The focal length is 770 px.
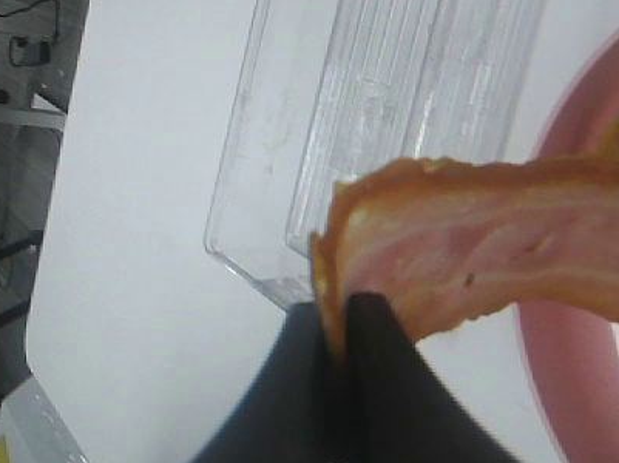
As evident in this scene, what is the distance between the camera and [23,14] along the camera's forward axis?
9.517 feet

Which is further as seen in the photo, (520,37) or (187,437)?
(187,437)

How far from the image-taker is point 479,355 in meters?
0.34

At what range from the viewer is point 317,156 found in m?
0.42

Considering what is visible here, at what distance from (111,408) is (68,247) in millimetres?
154

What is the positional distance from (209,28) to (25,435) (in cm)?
97.8

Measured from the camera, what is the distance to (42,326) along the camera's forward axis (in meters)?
0.72

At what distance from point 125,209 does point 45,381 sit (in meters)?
0.20

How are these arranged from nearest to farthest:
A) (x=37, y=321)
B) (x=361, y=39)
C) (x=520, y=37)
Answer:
(x=520, y=37), (x=361, y=39), (x=37, y=321)

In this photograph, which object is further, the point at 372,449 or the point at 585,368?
the point at 585,368

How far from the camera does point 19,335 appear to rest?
250.9 cm

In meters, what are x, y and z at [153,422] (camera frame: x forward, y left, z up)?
(0.553, 0.107, -0.130)

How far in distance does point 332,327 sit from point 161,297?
1.507 feet

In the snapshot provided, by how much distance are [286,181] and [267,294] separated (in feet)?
0.31

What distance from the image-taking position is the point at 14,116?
247.1cm

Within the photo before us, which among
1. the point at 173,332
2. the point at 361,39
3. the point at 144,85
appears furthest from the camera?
the point at 144,85

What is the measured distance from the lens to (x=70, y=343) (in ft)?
2.19

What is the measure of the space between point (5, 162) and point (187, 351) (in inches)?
106.51

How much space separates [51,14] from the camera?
8.864 feet

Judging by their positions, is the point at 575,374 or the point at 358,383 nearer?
the point at 358,383

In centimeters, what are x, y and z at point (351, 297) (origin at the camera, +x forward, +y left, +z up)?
(12.1, -0.6, -1.0)

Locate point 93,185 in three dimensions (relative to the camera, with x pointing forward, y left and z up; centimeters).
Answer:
(64.9, 18.0, 3.8)

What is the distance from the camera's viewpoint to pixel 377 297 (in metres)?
0.12
